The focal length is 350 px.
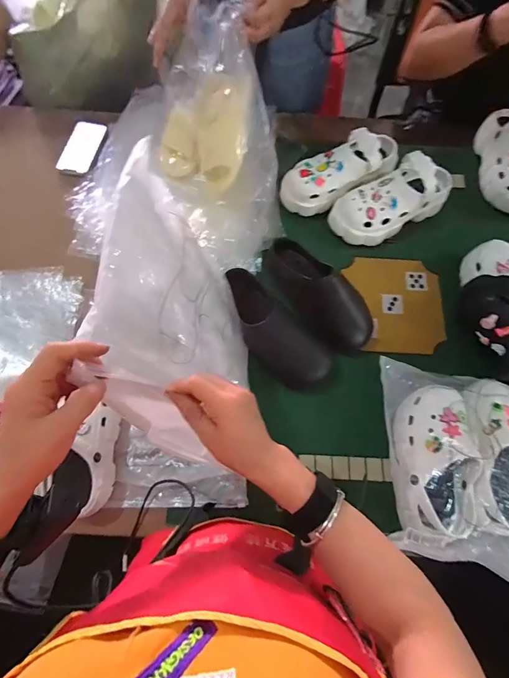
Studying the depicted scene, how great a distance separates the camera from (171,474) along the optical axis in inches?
23.53

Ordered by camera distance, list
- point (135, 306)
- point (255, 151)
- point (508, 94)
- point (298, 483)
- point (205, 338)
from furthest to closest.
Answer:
point (508, 94), point (255, 151), point (205, 338), point (135, 306), point (298, 483)

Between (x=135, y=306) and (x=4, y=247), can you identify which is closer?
(x=135, y=306)

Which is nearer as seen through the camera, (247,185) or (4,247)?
(247,185)

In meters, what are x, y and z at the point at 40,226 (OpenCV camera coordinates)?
(-0.516, -0.272, 0.833)

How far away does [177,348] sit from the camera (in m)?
0.423

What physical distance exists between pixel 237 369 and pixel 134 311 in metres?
0.206

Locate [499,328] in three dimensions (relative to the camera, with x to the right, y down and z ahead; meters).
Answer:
(0.436, -0.018, 0.616)

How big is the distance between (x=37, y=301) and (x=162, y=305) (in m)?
0.425

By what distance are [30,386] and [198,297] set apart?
10.50 inches

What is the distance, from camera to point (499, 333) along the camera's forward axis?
61.4cm

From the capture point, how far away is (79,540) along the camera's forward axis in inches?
23.33

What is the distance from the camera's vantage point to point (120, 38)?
2.849ft

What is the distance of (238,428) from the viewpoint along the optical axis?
0.322 m

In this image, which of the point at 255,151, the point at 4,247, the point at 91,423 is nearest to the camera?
the point at 91,423

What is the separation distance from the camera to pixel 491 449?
20.83 inches

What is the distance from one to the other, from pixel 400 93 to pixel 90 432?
1393 mm

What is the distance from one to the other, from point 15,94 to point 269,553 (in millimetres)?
1450

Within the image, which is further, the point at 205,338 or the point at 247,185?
the point at 247,185

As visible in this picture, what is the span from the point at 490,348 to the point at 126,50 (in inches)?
44.00

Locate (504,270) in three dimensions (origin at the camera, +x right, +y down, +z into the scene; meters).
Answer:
(0.490, -0.135, 0.677)

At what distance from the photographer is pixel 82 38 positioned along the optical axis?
81.8 cm

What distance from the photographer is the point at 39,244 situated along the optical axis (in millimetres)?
839
